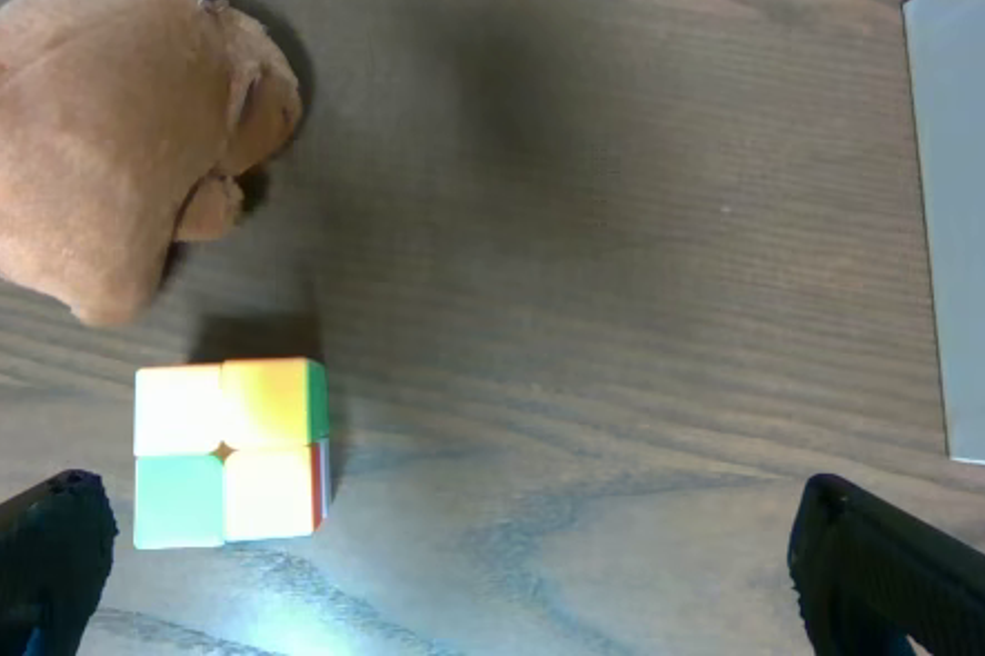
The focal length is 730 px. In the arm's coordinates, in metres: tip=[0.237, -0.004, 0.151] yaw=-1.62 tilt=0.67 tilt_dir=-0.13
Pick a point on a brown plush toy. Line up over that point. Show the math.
Brown plush toy: pixel (87, 121)
Spot straight below the gripper: (406, 452)
Gap right in the image ≈ -0.086 m
Gap up in the image ≈ 0.086 m
Image right, in the arm's axes = (cos(yaw), sin(yaw)) = (cos(-1.62), sin(-1.62)) = (-0.049, -0.999)
Image up, in the arm's axes = (-sin(yaw), cos(yaw)) = (0.999, -0.049)
Move = gap right × image right + gap up × image up = -0.086 × (-0.049, -0.999) + 0.086 × (0.999, -0.049) = (0.090, 0.082) m
Goal = tip + move = (0.237, -0.004) + (0.090, 0.082) = (0.327, 0.078) m
Length of the move = √(0.090² + 0.082²) = 0.122 m
Already lined up (within 0.02 m)? 0.122 ≥ 0.02, so no
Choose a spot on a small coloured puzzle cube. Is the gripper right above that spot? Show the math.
Small coloured puzzle cube: pixel (230, 419)
Spot straight below the gripper: (406, 452)
Gap right in the image ≈ -0.051 m
Gap up in the image ≈ 0.012 m
Image right, in the arm's axes = (cos(yaw), sin(yaw)) = (cos(-1.62), sin(-1.62)) = (-0.049, -0.999)
Image up, in the arm's axes = (-sin(yaw), cos(yaw)) = (0.999, -0.049)
Move = gap right × image right + gap up × image up = -0.051 × (-0.049, -0.999) + 0.012 × (0.999, -0.049) = (0.014, 0.050) m
Goal = tip + move = (0.237, -0.004) + (0.014, 0.050) = (0.251, 0.046) m
Length of the move = √(0.014² + 0.050²) = 0.052 m
Lined up (within 0.02 m)? 0.052 ≥ 0.02, so no
